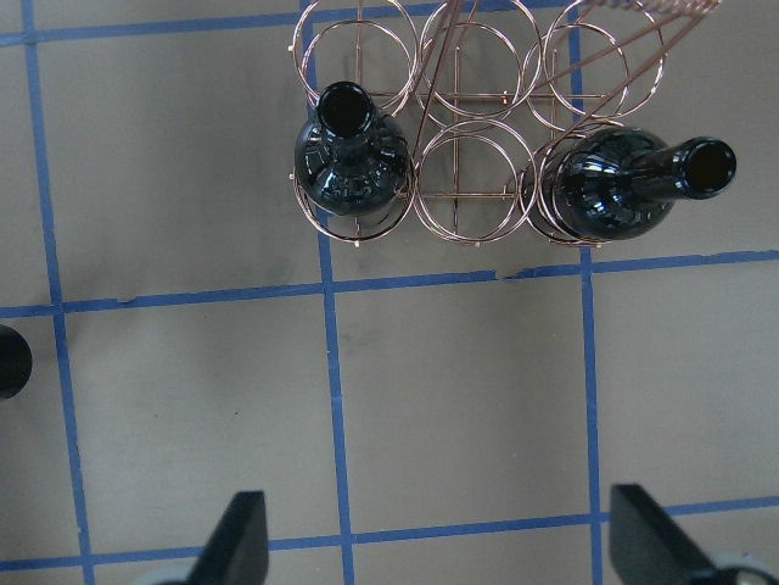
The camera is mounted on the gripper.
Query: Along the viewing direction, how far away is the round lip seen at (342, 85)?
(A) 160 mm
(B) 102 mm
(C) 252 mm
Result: C
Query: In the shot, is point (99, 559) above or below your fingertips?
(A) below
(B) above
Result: A
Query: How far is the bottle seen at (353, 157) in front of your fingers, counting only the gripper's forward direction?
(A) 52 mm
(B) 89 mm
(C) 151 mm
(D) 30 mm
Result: C
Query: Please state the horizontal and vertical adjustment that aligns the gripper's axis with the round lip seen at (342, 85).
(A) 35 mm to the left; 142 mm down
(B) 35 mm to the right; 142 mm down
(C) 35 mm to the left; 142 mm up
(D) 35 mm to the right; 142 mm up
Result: C
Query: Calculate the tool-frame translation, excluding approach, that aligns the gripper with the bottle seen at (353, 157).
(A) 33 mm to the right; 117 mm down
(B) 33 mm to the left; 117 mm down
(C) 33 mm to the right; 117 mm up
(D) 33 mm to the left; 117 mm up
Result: D
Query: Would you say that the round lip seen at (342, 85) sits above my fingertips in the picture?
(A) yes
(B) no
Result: A
